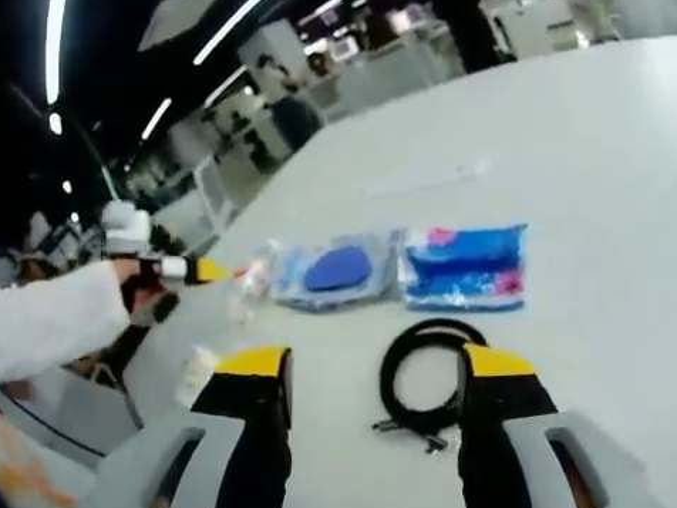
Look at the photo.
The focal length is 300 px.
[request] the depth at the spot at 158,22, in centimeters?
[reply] I'd say 200.1 cm.
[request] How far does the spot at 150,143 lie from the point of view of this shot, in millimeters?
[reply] Estimated at 4204 mm.
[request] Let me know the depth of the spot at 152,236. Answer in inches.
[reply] The depth is 32.1 in.
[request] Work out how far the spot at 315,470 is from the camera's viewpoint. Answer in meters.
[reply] The spot at 315,470 sits about 0.230 m away.
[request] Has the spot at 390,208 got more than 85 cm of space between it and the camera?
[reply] No
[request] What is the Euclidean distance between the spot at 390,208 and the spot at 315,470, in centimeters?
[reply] The distance is about 38.6 cm.
